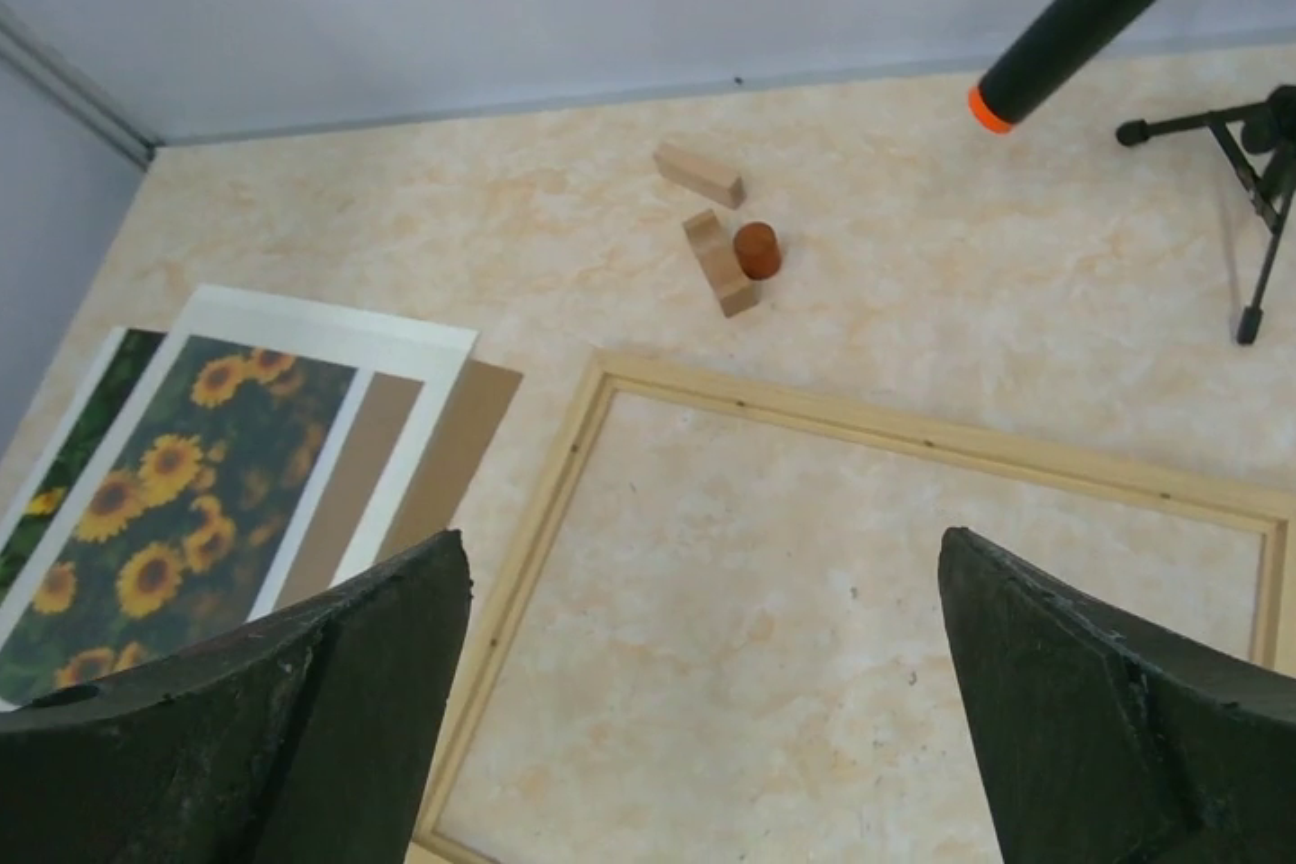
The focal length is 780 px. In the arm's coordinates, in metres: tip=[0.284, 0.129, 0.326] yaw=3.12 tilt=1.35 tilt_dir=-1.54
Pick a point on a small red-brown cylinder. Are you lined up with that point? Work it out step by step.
Small red-brown cylinder: pixel (758, 249)
Spot straight below the gripper: (849, 730)
Gap right in the image ≈ -0.036 m
Gap up in the image ≈ 0.304 m
Image right, in the arm's axes = (cos(yaw), sin(yaw)) = (cos(3.12), sin(3.12)) = (-1.000, 0.022)
Image up, in the arm's axes = (-sin(yaw), cos(yaw)) = (-0.022, -1.000)
Move = gap right · image right + gap up · image up = -0.036 · (-1.000, 0.022) + 0.304 · (-0.022, -1.000) = (0.029, -0.305) m
New position = tip + move = (0.284, 0.129) + (0.029, -0.305) = (0.313, -0.176) m
Distance to move = √(0.029² + (-0.305)²) = 0.306 m
Lined up (within 0.02 m)? 0.306 ≥ 0.02, so no
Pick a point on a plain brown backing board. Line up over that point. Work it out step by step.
Plain brown backing board: pixel (474, 423)
Spot straight below the gripper: (849, 730)
Gap right in the image ≈ -0.251 m
Gap up in the image ≈ 0.213 m
Image right, in the arm's axes = (cos(yaw), sin(yaw)) = (cos(3.12), sin(3.12)) = (-1.000, 0.022)
Image up, in the arm's axes = (-sin(yaw), cos(yaw)) = (-0.022, -1.000)
Move = gap right · image right + gap up · image up = -0.251 · (-1.000, 0.022) + 0.213 · (-0.022, -1.000) = (0.246, -0.219) m
New position = tip + move = (0.284, 0.129) + (0.246, -0.219) = (0.530, -0.090) m
Distance to move = √(0.246² + (-0.219)²) = 0.329 m
Lined up before moving (within 0.02 m)? 0.329 ≥ 0.02, so no
